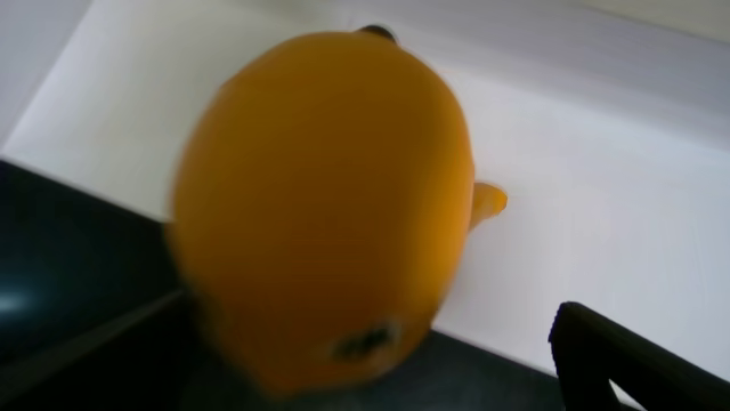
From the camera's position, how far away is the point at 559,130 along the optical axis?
0.189 m

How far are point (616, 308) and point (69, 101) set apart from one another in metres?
0.310

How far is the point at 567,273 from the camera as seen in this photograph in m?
0.172

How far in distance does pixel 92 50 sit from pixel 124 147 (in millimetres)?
70

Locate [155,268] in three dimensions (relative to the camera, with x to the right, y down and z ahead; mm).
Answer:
(-105, 32, 192)

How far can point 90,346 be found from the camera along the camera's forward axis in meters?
0.068

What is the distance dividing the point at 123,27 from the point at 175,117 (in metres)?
0.073

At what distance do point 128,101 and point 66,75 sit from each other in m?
0.045

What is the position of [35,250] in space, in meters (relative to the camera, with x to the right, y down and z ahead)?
(-0.174, 0.024, 0.198)

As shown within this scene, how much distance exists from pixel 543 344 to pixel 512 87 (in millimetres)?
129

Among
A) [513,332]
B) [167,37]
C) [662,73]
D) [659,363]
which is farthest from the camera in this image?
[167,37]

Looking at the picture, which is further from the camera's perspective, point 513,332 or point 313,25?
point 313,25

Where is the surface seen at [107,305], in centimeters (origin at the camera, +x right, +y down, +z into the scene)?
(-12.8, 5.1, 18.9)

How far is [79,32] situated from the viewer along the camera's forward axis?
0.225 metres

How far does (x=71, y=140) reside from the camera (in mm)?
208

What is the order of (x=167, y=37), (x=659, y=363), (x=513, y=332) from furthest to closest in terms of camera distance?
1. (x=167, y=37)
2. (x=513, y=332)
3. (x=659, y=363)

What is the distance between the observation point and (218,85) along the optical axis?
0.686 feet

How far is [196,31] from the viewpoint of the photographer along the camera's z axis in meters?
0.219

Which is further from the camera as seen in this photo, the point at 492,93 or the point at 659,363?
the point at 492,93

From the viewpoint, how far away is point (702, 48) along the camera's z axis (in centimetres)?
19.3

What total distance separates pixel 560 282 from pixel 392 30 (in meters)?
0.159

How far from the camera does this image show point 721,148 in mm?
181
